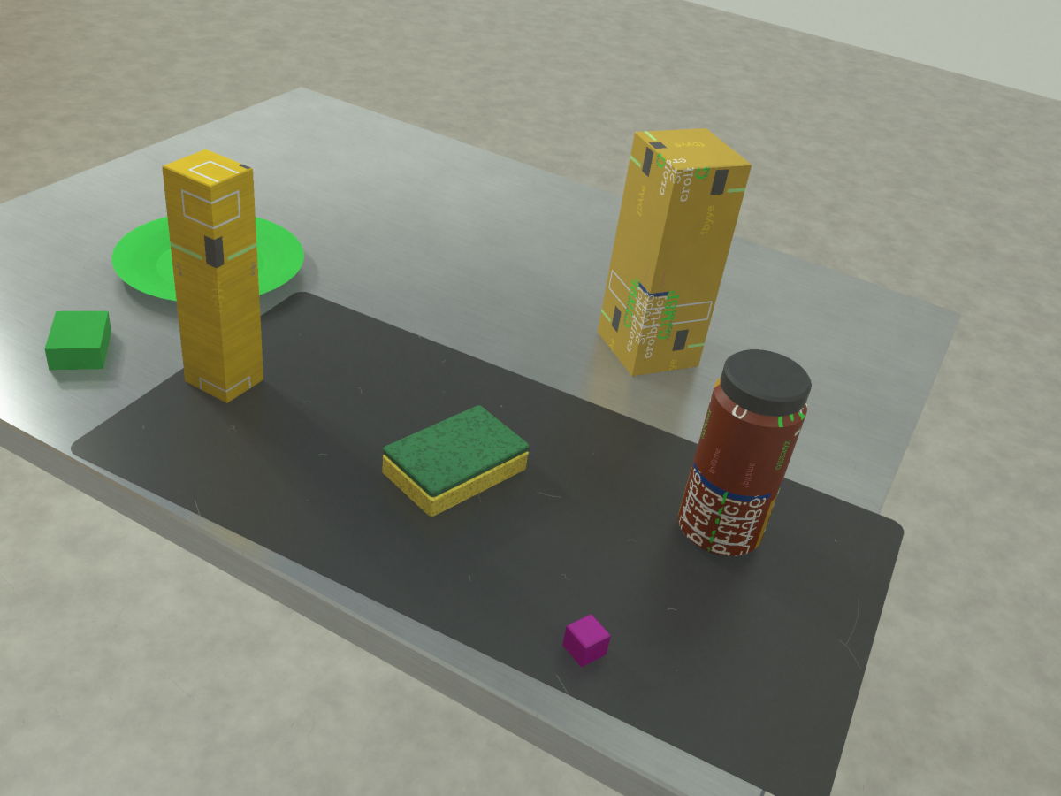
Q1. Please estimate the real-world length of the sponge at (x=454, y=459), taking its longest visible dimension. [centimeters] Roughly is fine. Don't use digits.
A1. Nine centimetres

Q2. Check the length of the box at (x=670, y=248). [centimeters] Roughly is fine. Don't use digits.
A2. Twenty centimetres

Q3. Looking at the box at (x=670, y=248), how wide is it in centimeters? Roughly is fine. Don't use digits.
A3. Nine centimetres

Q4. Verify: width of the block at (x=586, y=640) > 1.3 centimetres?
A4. Yes

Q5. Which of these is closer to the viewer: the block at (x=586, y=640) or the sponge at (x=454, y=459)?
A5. The block

